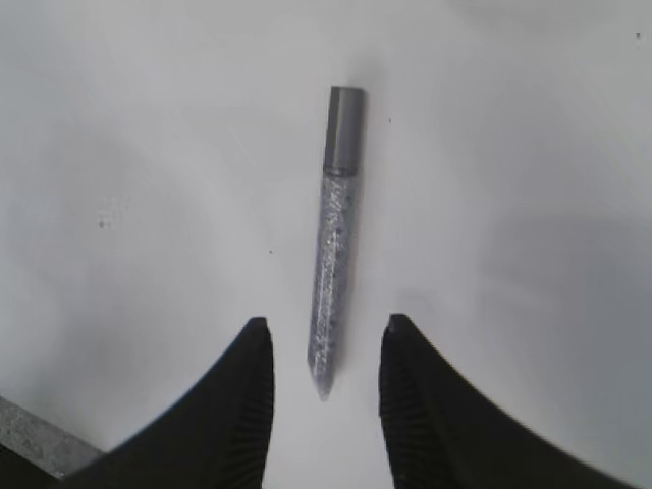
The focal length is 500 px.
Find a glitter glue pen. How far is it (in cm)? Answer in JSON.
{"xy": [334, 245], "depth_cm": 20.0}
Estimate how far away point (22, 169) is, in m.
0.262
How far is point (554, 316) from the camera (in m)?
0.190
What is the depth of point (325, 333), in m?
0.210
